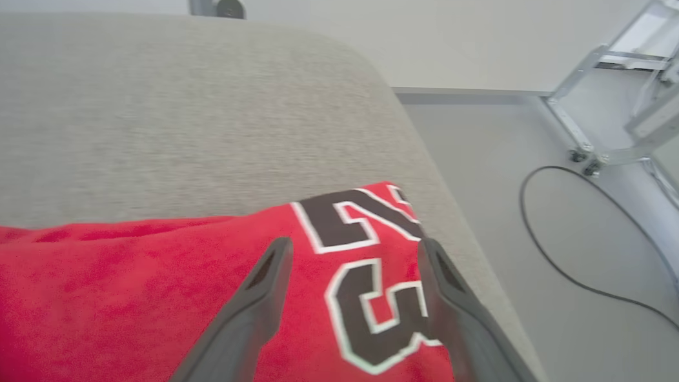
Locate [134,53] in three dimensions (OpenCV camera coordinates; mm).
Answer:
(-157, -105, 246)

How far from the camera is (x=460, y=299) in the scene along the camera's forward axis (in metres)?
0.080

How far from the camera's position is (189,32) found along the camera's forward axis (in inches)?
11.03

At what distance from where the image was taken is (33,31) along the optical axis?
23.7cm

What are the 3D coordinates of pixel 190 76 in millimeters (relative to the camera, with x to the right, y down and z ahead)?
(-113, -87, 245)

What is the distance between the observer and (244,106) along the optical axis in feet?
0.788

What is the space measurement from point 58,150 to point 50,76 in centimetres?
7.2

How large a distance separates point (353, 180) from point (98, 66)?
0.199 m

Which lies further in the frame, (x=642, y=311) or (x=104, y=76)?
(x=642, y=311)

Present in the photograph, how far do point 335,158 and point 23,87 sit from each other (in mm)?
205

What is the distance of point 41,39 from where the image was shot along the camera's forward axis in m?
0.233

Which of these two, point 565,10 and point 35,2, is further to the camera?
point 565,10

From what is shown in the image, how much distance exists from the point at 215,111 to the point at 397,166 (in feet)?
0.453

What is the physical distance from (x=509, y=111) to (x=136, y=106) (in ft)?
3.096

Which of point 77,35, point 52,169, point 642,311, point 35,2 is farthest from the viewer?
point 642,311

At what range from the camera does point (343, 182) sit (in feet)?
0.716

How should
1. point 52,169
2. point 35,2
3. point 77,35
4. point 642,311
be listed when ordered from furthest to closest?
point 642,311, point 35,2, point 77,35, point 52,169

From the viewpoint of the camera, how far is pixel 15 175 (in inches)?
6.51

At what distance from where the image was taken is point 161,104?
22.1cm

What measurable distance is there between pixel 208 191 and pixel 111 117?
0.082 meters

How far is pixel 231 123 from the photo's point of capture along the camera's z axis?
226 millimetres

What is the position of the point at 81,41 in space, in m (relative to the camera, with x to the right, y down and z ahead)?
(-0.196, -0.114, 0.241)
